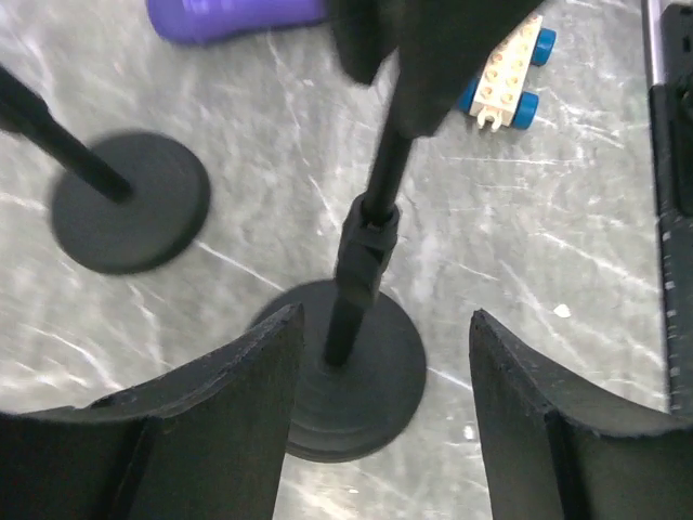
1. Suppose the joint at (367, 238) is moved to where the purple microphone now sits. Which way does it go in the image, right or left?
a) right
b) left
b
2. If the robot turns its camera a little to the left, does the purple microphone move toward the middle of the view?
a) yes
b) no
a
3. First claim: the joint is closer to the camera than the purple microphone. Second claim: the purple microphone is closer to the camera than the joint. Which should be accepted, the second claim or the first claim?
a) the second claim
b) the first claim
b
